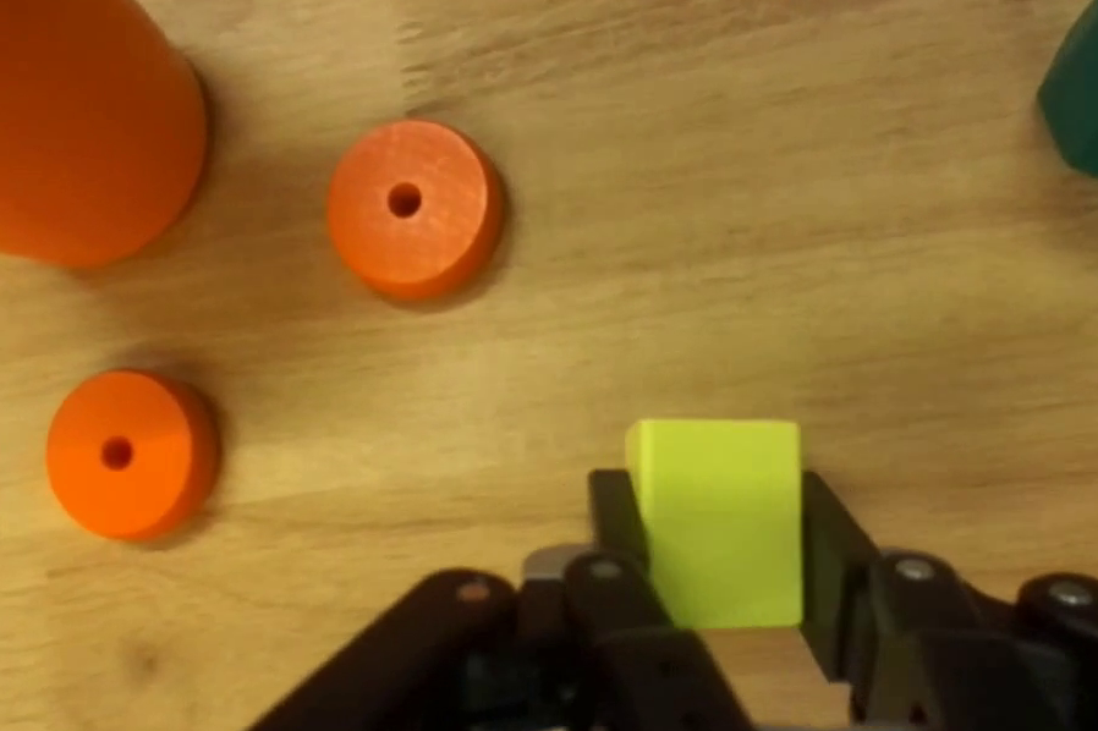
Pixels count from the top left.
Looking at the picture, what's the actual width of the orange disc at (415, 210)? Report lengths in mm. Digits only. -> 36
How far back from the lens is the orange disc at (415, 210)? Report lengths in mm. Digits only. -> 191
